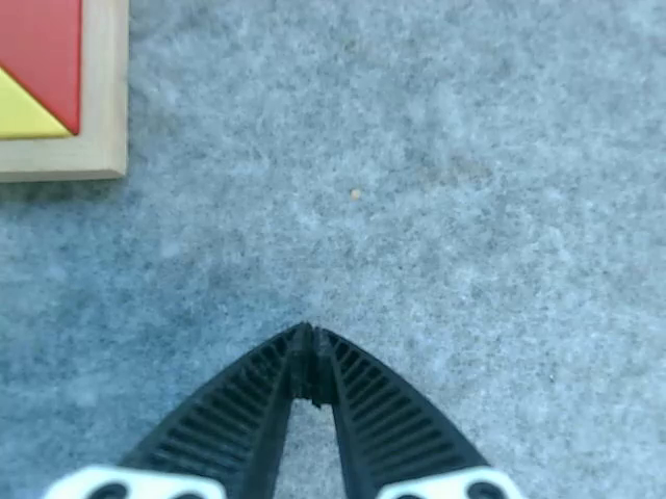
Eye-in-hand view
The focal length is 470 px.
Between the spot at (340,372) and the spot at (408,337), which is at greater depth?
spot at (408,337)

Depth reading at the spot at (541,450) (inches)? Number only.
5.3

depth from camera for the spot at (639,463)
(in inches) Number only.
5.3

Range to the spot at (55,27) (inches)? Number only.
5.1

